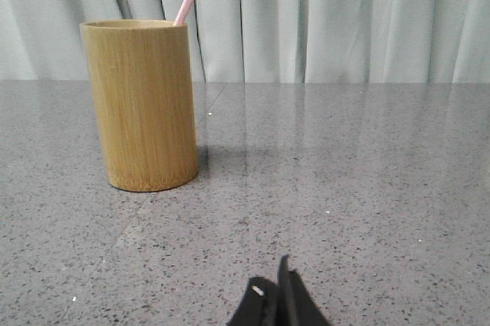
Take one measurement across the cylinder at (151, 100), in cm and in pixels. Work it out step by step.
Real size: about 15.1 cm
Edges: (137, 19), (167, 189)
Apparent size = sqrt((167 - 137)^2 + (189 - 19)^2) = 173 px
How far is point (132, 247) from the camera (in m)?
0.281
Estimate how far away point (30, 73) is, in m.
0.771
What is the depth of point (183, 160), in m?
0.360
